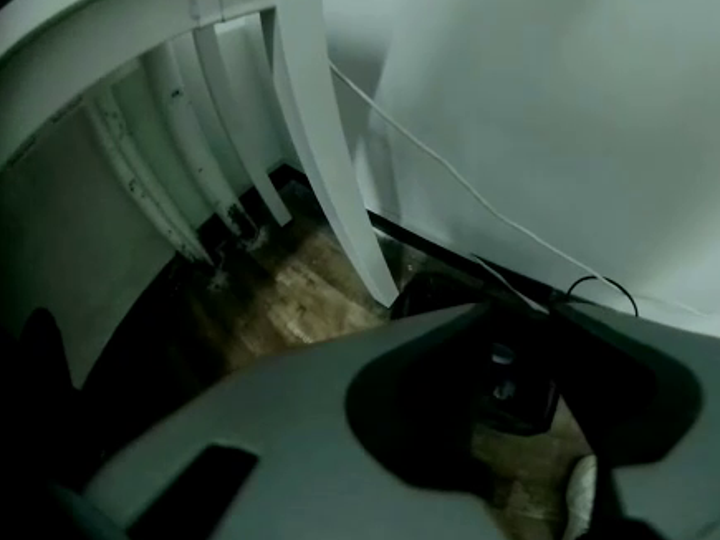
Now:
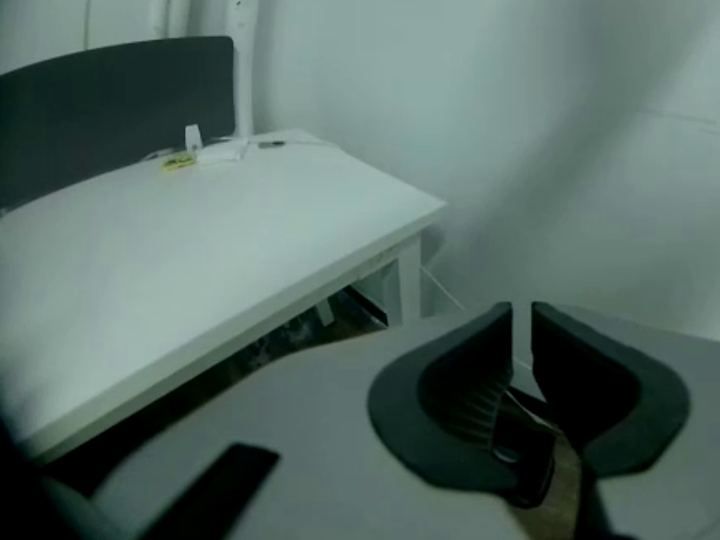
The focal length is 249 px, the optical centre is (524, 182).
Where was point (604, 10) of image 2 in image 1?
out of view
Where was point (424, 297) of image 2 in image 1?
[379, 158]
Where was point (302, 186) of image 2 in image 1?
out of view
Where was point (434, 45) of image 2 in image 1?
out of view
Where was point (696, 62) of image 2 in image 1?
out of view
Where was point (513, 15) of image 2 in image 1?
out of view
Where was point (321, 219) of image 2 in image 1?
out of view
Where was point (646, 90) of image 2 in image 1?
out of view
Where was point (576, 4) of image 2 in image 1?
out of view
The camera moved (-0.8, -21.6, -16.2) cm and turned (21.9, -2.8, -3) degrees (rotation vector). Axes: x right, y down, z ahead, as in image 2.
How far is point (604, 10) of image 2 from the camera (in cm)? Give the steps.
Match in image 1: out of view, so can't triangulate
Depth ≈ 33.3 cm
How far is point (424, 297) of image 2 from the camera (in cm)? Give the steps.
Match in image 1: (379, 158)
Lens distortion: too large to triangulate
Depth ≈ 69.2 cm
